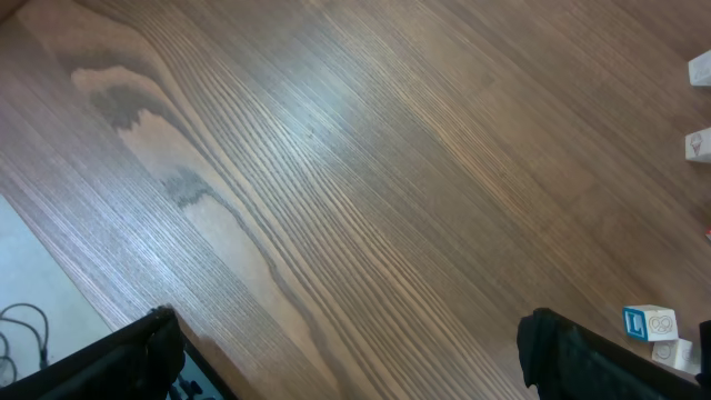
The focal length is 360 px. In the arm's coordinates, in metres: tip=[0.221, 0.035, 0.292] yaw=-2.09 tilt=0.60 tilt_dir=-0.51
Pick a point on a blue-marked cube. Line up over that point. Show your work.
Blue-marked cube: at (650, 323)
Where the gripper would land: (356, 271)
Gap right in the image: about 0.294 m
Gap up in the image: about -0.049 m
Image right, in the arm's axes = (cos(yaw), sin(yaw)) = (cos(-2.09), sin(-2.09)) = (-0.496, -0.868)
Image up, in the arm's axes = (-sin(yaw), cos(yaw)) = (0.868, -0.496)
Move = gap right * image right + gap up * image up = 0.294 * (-0.496, -0.868) + (-0.049) * (0.868, -0.496) = (-0.188, -0.231) m
Goal = tip + move = (0.221, 0.035) + (-0.188, -0.231) = (0.033, -0.196) m
Length of the move = sqrt((-0.188)^2 + (-0.231)^2) = 0.298 m
Lined up to begin with (within 0.02 m)? 0.298 >= 0.02, so no
